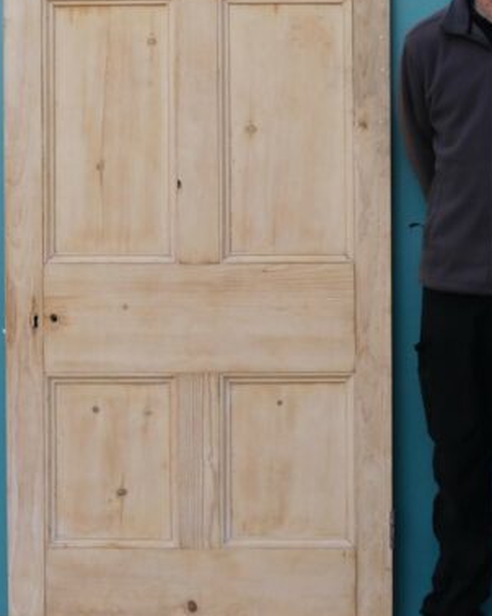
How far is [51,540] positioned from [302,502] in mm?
646

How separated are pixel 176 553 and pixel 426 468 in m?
0.67

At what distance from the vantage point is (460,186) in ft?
10.7

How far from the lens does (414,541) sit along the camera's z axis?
3567 mm

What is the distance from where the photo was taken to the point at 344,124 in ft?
11.2

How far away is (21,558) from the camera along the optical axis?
3.55 m

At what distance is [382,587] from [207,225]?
1.01 m

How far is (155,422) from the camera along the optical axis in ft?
11.5

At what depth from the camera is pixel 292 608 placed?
11.5 feet

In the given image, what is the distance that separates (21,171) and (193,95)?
0.47 metres

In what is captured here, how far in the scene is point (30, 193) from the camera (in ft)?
11.3

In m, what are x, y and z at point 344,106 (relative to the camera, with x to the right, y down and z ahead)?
(0.24, -0.50, 3.40)

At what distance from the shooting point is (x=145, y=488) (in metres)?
3.53

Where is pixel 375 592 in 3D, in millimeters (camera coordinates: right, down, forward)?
(326, 715, 3489)

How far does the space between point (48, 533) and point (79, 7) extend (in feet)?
4.36

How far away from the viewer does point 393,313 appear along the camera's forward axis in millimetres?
3507

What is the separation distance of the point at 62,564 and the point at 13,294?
2.29 feet

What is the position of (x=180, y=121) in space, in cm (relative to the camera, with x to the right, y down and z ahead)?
(-16, -46, 342)
